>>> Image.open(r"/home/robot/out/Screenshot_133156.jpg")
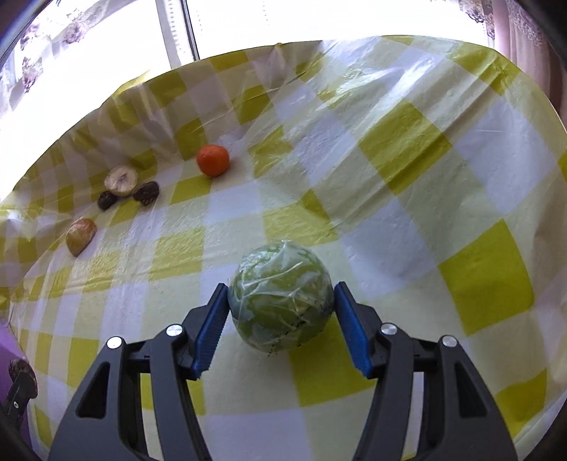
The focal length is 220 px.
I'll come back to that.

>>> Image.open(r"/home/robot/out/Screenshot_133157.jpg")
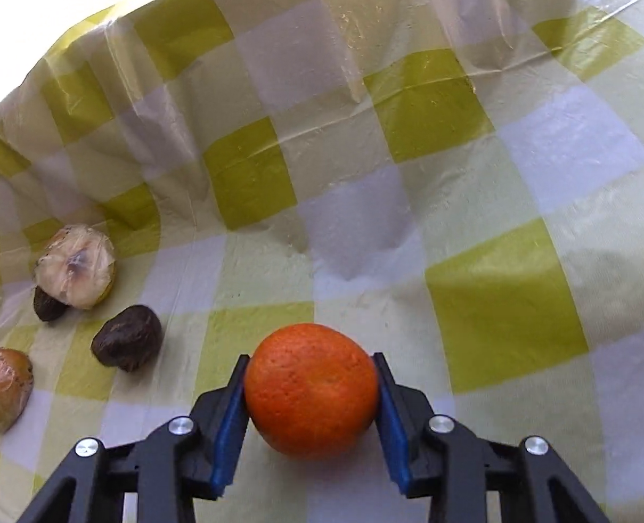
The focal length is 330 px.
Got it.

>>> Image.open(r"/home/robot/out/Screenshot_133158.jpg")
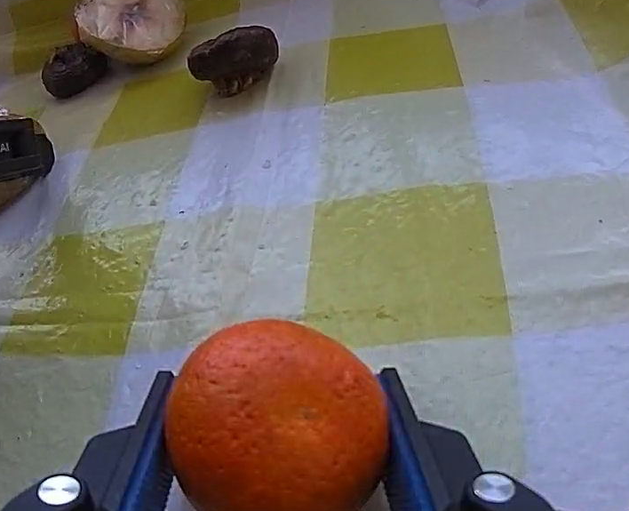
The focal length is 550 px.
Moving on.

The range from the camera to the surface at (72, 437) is 14.5 centimetres.
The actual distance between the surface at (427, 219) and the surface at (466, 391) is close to 5.9 centimetres.
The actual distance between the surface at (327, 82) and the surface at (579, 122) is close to 10.8 centimetres.
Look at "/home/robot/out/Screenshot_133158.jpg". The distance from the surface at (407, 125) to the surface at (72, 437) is 15.7 centimetres.
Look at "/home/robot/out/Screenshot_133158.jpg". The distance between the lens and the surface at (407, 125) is 19.9 centimetres.
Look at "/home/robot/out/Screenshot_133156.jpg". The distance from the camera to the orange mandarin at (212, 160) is 25.5 centimetres.
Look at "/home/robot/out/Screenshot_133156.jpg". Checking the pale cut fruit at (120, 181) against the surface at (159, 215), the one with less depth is the surface at (159, 215).
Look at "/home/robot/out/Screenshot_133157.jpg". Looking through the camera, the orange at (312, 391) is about 8.8 centimetres away.
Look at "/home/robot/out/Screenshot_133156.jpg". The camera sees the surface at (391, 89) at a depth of 13.5 centimetres.
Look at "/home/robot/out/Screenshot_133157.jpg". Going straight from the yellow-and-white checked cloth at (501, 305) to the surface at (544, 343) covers 2.3 centimetres.
